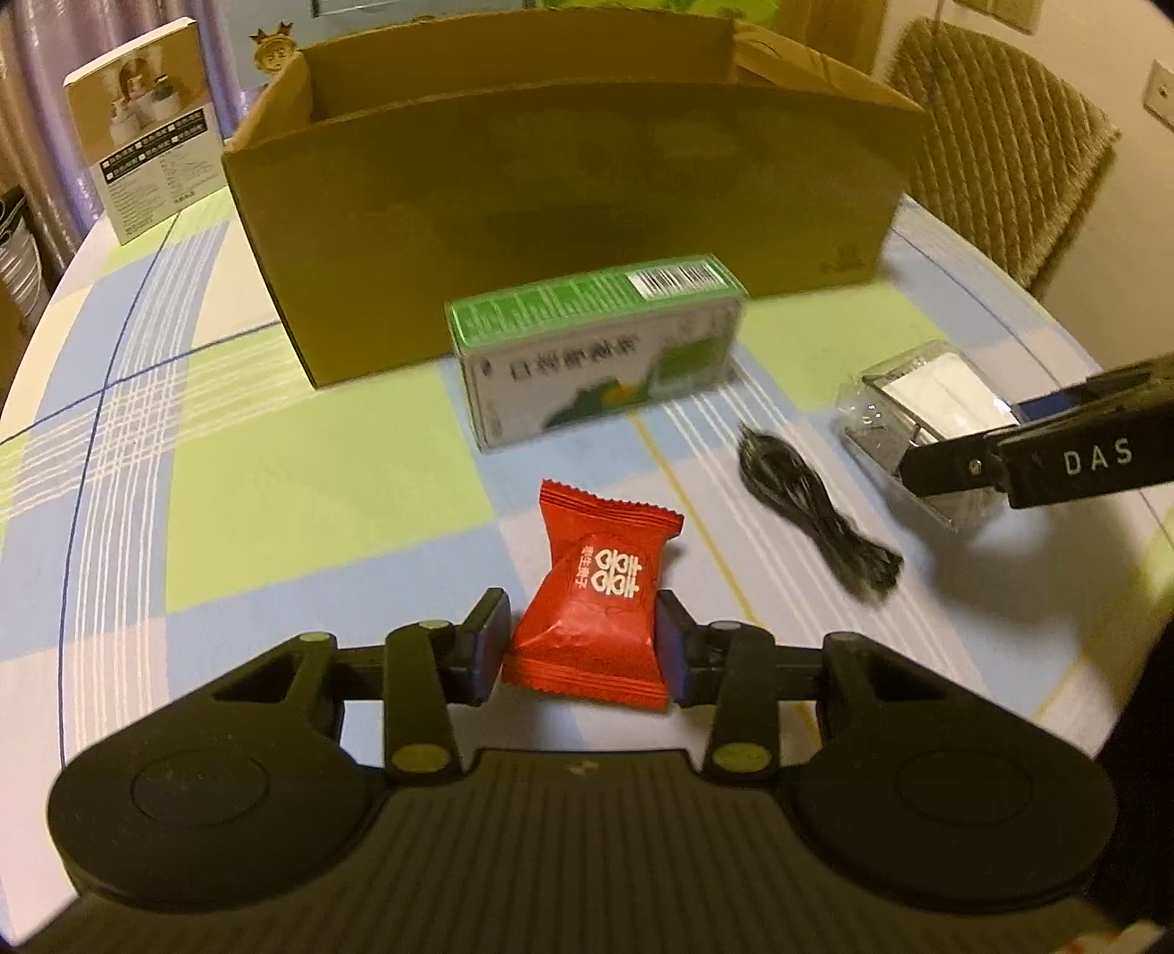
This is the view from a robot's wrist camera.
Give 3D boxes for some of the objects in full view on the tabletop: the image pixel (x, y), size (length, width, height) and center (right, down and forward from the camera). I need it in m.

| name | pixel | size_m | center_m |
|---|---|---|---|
| green and white box | [536, 359] | [0.111, 0.032, 0.055] | [0.005, -0.049, 0.217] |
| black cable bundle | [771, 469] | [0.084, 0.024, 0.015] | [0.086, 0.015, 0.199] |

